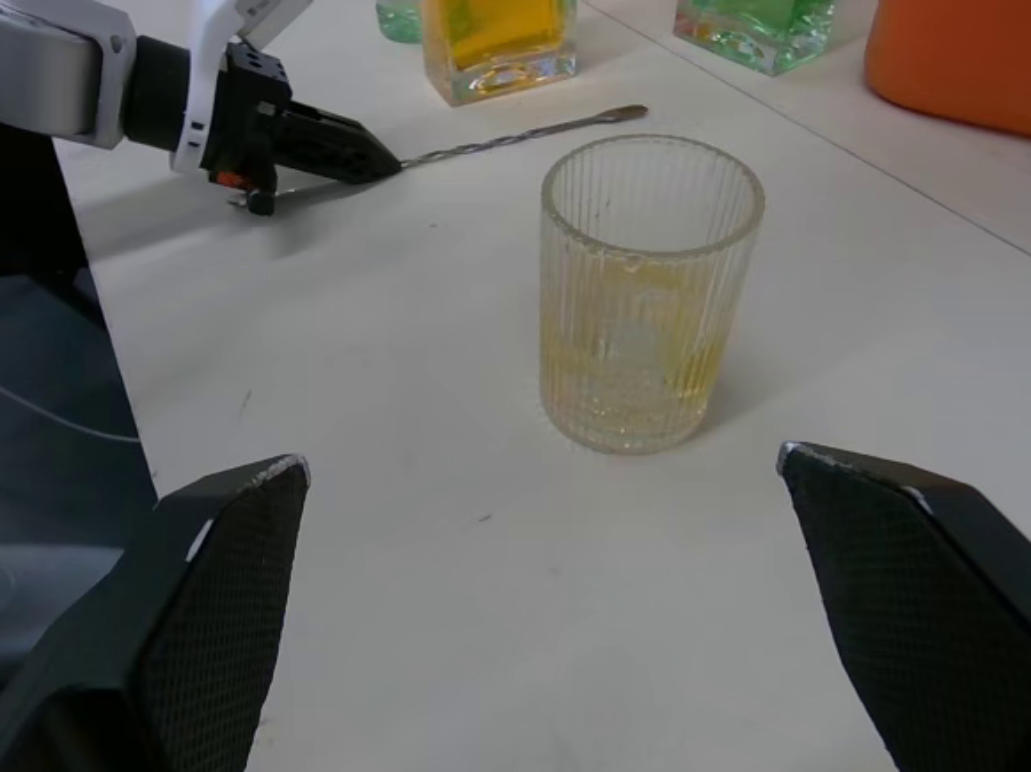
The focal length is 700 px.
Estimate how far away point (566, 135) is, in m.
0.419
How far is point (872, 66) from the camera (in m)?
0.412
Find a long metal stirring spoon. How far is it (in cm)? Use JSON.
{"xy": [623, 114], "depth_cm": 42.9}
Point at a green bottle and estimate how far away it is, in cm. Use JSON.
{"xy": [769, 36], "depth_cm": 44.2}
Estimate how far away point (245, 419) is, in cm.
28.6
